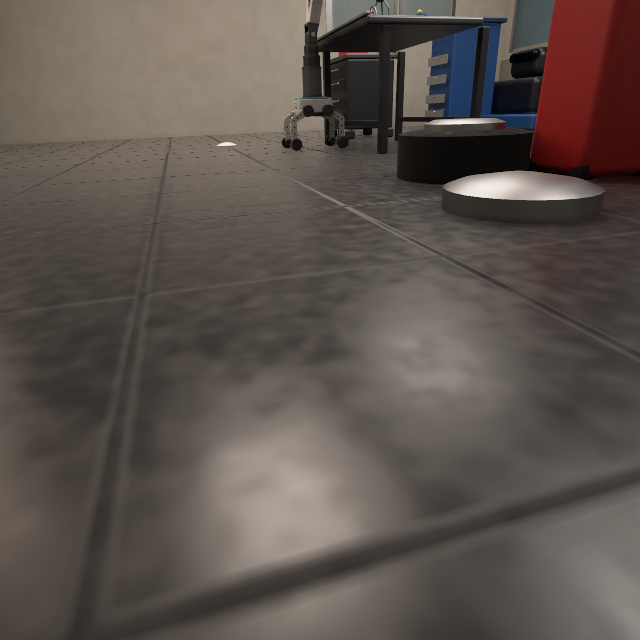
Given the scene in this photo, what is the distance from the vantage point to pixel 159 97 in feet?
24.033

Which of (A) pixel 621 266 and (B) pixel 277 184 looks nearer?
(A) pixel 621 266

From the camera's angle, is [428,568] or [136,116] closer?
[428,568]

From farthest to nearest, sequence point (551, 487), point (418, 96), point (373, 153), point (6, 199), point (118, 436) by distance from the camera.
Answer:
point (418, 96) > point (373, 153) > point (6, 199) > point (118, 436) > point (551, 487)

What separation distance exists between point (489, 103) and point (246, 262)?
264.29 inches

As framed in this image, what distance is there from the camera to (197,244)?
1076mm

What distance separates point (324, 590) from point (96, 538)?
172 mm

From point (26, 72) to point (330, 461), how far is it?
339.44 inches

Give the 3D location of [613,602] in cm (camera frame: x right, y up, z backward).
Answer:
(17.9, -17.2, -27.2)

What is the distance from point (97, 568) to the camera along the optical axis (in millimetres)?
304

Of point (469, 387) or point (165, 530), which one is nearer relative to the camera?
point (165, 530)

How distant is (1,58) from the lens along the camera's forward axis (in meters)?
6.566

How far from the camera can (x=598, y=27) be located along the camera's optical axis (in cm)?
159.2

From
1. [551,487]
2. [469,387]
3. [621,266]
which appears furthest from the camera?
[621,266]

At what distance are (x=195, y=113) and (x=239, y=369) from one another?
813.2 cm

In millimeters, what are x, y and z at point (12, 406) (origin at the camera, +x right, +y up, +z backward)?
(-333, -94, -483)

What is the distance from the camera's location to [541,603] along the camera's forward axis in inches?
10.75

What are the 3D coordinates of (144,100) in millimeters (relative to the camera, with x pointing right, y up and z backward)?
(-2865, 3583, -7282)

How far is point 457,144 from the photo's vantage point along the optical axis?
5.645 feet

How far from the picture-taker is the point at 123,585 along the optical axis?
0.960ft

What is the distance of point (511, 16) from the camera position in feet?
27.241

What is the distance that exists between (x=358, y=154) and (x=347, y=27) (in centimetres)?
85.2

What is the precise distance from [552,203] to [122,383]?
3.555 ft
